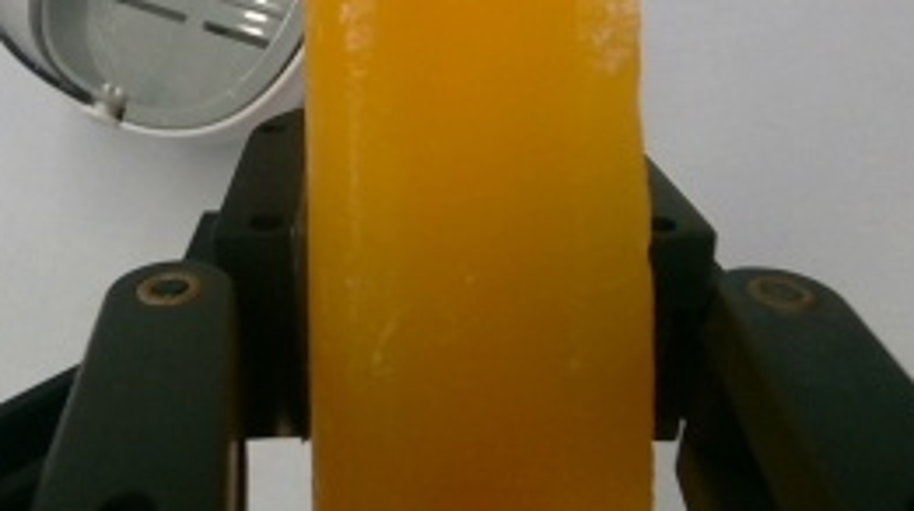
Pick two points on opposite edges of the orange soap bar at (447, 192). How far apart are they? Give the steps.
True span ≈ 3.3 cm
Edge pixels: (308, 195), (644, 189)
Apparent span = sqrt((644 - 308)^2 + (195 - 189)^2) = 336 px
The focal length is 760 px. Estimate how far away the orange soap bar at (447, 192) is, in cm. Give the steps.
Depth = focal length * true span / apparent span = 760 * 3.3 / 336 = 7.5 cm
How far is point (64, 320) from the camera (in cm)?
22.7
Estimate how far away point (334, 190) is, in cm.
7.4
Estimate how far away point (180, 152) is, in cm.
22.8
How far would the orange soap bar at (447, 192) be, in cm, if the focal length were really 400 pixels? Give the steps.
Depth = focal length * true span / apparent span = 400 * 3.3 / 336 = 3.9 cm
